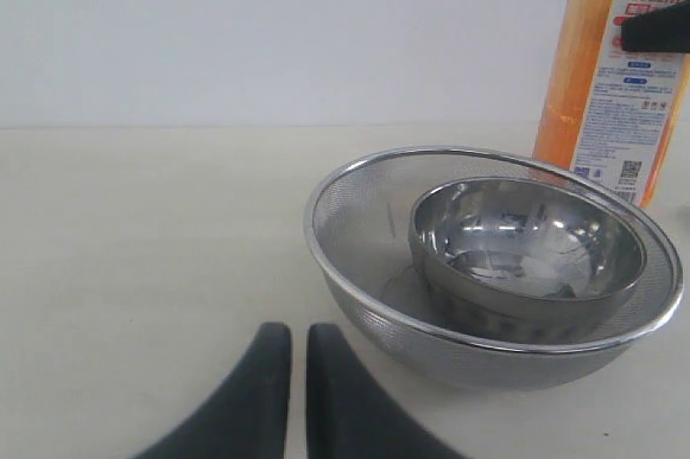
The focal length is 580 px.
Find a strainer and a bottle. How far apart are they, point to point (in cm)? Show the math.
Strainer: at (359, 208), depth: about 43.3 cm
Bottle: at (614, 99), depth: about 43.0 cm
Offset across the image: about 20.1 cm
Depth offset = 43.3 - 43.0 = 0.3 cm
Straight-line distance = sqrt(offset across the image^2 + depth offset^2) = sqrt(20.1^2 + 0.3^2) = 20.1 cm
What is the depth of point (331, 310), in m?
0.41
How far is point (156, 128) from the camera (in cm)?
65.0
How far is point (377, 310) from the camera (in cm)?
29.0
